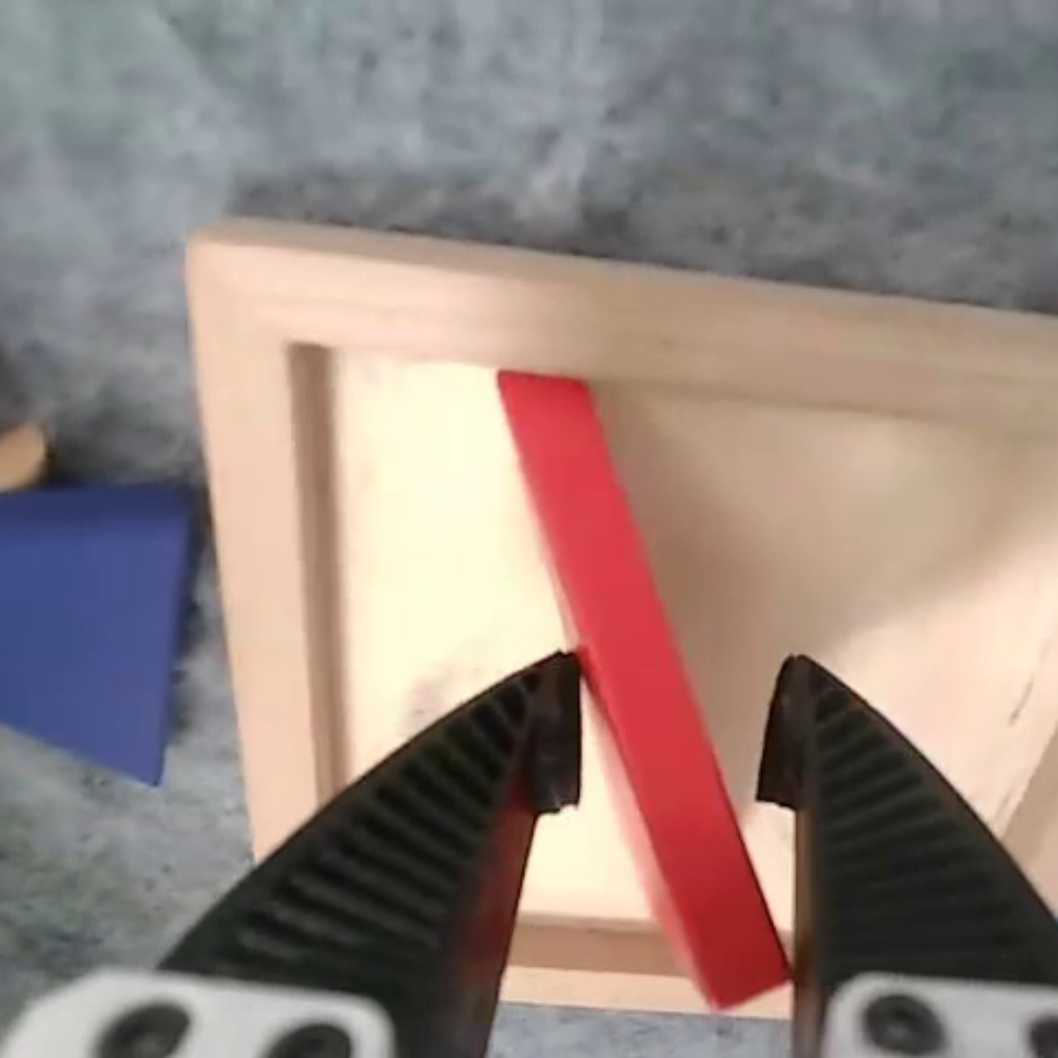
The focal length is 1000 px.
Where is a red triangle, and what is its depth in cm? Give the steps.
Location: (596, 530)
Opposite edges: (532, 375), (746, 1001)
Span in the image = sqrt((746 - 532)**2 + (1001 - 375)**2) = 662 px
Physical span ~ 6.9 cm
Distance from the camera = focal length * physical span / span in the image = 1000 * 6.9 / 662 = 10.4 cm
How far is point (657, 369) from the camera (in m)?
0.11
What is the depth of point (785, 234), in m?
0.11
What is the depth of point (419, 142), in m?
0.11
